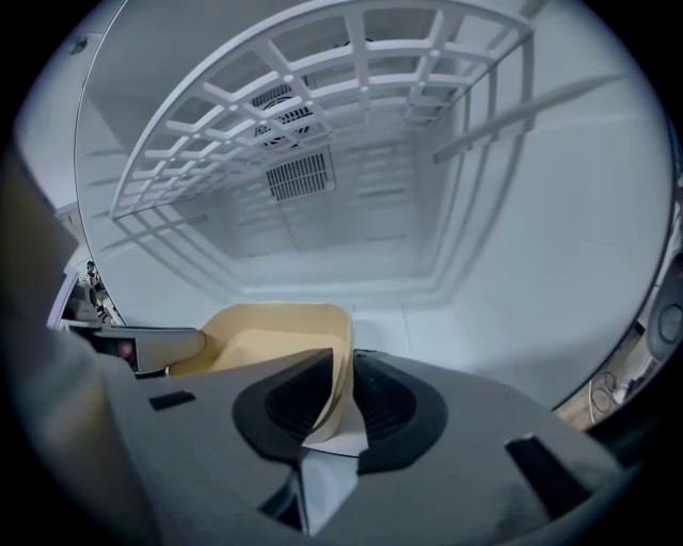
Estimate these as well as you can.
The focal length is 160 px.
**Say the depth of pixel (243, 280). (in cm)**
29.4 cm from the camera.

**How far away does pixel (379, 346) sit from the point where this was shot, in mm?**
Maybe 160 mm.

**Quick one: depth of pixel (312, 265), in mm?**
That's 258 mm.

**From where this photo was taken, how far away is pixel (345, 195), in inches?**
The camera is 7.9 in from pixel (345, 195).

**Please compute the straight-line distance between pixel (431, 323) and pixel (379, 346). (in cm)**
Best guess: 6.6 cm.

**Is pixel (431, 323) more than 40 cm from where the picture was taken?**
no

